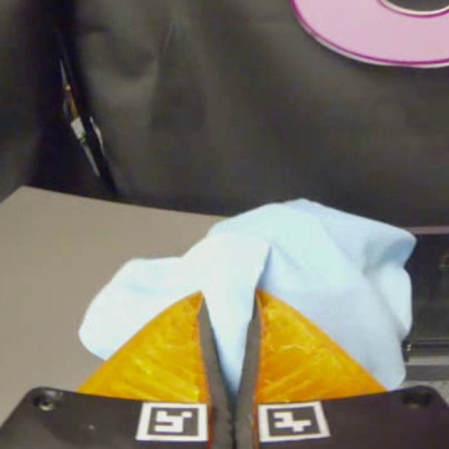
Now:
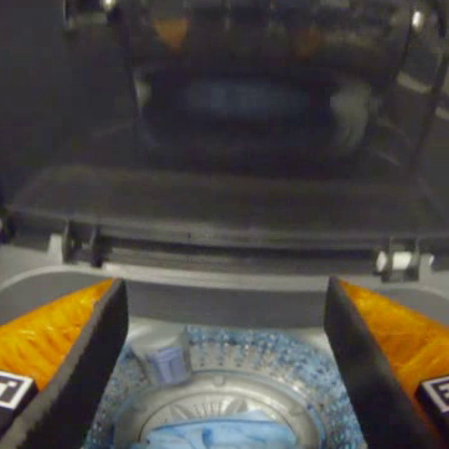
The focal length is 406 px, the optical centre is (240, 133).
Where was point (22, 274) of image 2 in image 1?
hidden
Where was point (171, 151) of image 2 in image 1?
out of view
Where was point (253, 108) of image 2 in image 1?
out of view
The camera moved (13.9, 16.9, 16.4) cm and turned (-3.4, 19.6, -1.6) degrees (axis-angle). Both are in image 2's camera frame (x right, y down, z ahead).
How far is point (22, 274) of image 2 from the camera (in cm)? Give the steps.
Match in image 1: hidden, so can't triangulate
Depth by eye ≈ 22.9 cm
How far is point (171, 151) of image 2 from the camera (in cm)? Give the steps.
Match in image 1: out of view, so can't triangulate
Depth by eye ≈ 22.8 cm
